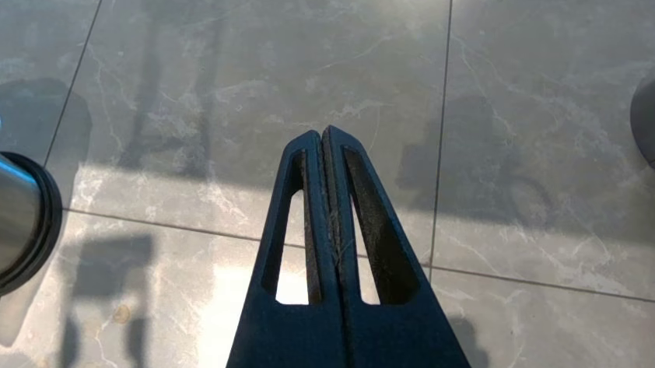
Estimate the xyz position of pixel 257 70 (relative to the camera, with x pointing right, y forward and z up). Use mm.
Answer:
(-112, 791, 181)

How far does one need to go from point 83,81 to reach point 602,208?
802 mm

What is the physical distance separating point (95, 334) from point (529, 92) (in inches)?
28.24

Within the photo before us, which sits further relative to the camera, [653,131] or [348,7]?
[348,7]

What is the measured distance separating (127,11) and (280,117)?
0.338 m

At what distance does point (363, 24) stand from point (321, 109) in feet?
0.542

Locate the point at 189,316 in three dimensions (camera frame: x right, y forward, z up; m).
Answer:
(-0.191, 0.681, -0.182)

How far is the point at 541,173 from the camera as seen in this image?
2.404 feet

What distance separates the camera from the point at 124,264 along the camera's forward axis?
70.2 centimetres

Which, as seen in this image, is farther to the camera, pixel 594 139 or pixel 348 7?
pixel 348 7

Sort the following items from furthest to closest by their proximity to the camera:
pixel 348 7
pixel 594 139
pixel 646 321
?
pixel 348 7 > pixel 594 139 > pixel 646 321

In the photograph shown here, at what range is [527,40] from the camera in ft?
2.617

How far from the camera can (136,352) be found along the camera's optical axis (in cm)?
66.6

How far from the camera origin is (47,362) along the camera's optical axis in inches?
26.09

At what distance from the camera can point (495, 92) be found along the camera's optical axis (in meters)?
0.772

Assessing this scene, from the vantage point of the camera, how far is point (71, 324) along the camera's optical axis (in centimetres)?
67.8

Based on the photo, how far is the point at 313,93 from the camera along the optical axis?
77.9 cm

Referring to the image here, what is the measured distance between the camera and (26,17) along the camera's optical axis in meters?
0.822

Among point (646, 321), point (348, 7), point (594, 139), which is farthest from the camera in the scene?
point (348, 7)

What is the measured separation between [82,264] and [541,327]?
0.631 metres

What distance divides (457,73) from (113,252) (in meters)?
0.580

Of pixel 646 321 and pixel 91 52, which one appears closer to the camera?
pixel 646 321

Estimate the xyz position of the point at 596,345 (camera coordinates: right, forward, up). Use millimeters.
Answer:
(335, 667, -202)
